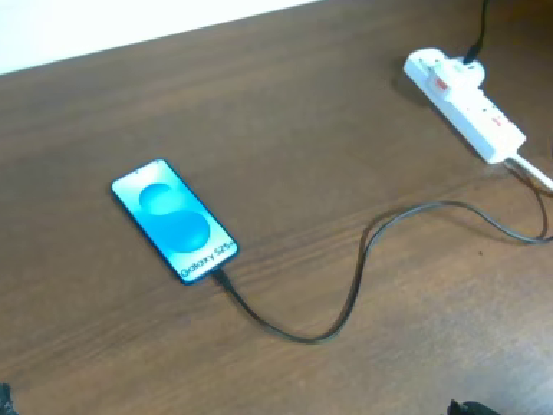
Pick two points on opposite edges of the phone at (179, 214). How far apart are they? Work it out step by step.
Physical size ~ 7.3 cm
Opposite edges: (149, 238), (198, 200)
Size in pixels = sqrt((198 - 149)**2 + (238 - 200)**2) = 62 px
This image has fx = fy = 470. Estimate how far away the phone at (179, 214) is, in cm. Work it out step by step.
Depth = focal length * physical size / size in pixels = 470 * 7.3 / 62 = 55.3 cm
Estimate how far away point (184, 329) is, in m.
0.474
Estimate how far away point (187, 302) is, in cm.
48.8
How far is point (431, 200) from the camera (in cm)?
59.1
